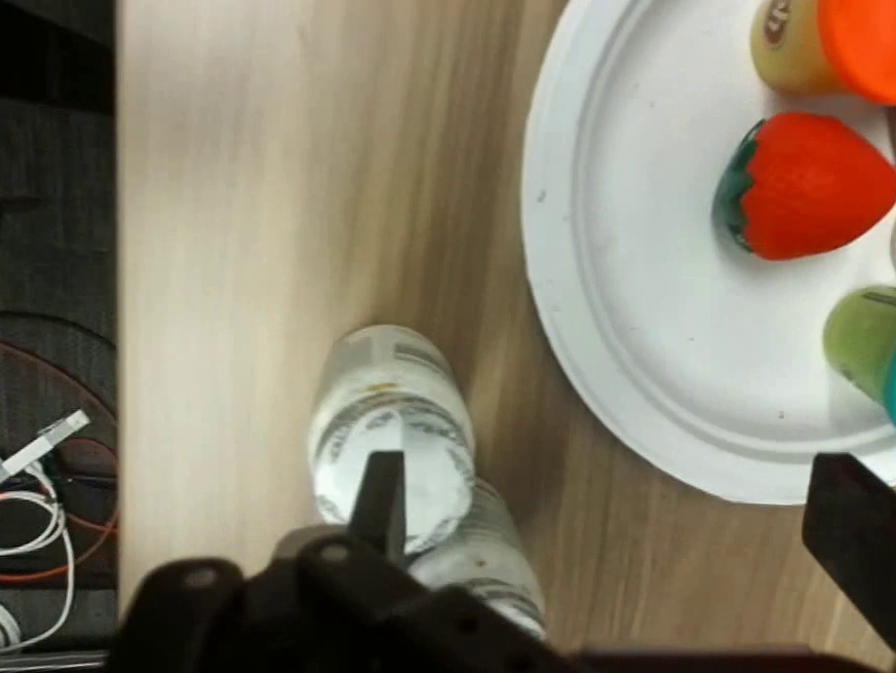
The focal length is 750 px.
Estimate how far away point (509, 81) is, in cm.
24.2
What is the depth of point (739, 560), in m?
0.30
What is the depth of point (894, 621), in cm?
12.9
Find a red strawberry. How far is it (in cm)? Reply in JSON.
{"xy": [803, 185], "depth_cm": 21.6}
